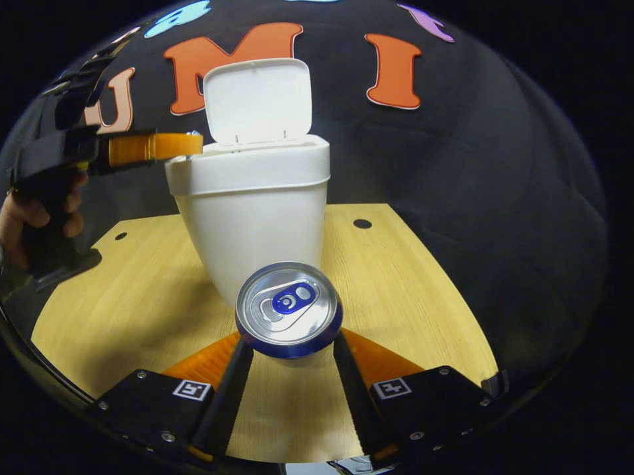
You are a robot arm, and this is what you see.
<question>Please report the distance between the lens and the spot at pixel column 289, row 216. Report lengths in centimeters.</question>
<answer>I'd say 23.0 centimetres.</answer>
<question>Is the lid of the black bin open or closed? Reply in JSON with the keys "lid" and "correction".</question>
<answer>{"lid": "open", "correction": "The bin is white, not black."}</answer>
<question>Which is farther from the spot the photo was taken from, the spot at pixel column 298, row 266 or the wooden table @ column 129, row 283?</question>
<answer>I think the wooden table @ column 129, row 283.</answer>
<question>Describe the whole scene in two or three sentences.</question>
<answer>A gripper with black and orange fingers holds a silver and blue drink can above a light wooden table. A white bin with its lid open stands on the table, and a hand at the left holds another black and orange gripper by the bin's rim. Behind them is a dark backdrop with colourful letters on it.</answer>
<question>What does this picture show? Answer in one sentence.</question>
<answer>It shows a gripper holding a drink can in front of an open bin on a table, with a second hand-held gripper at the bin's rim.</answer>
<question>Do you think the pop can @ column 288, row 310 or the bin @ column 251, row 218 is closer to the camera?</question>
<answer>the pop can</answer>
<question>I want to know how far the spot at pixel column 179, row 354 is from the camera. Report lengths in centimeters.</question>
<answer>Its depth is about 20.7 centimetres.</answer>
